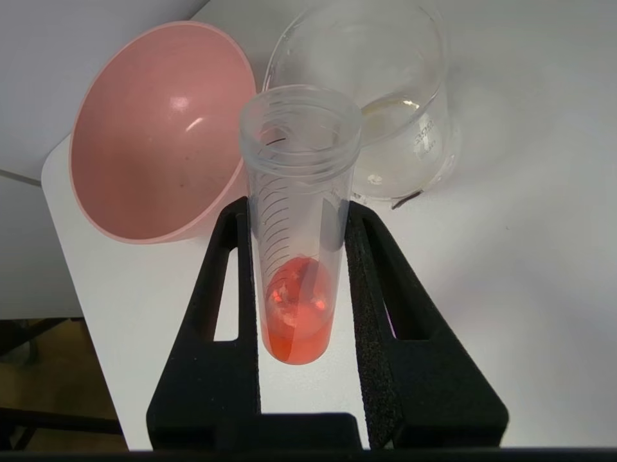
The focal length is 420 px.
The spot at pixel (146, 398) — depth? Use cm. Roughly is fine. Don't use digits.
thirty-two centimetres
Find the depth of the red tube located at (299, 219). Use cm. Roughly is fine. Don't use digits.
eleven centimetres
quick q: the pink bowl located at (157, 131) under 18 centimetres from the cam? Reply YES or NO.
NO
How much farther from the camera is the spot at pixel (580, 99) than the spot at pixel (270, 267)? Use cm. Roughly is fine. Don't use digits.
thirteen centimetres
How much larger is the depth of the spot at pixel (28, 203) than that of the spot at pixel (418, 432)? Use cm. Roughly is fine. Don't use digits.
thirty-eight centimetres
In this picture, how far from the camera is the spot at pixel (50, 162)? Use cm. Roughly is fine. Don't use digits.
thirty-nine centimetres
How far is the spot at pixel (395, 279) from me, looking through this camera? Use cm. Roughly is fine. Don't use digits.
ten centimetres
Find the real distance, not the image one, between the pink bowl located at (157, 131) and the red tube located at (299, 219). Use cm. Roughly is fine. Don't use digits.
twenty-five centimetres
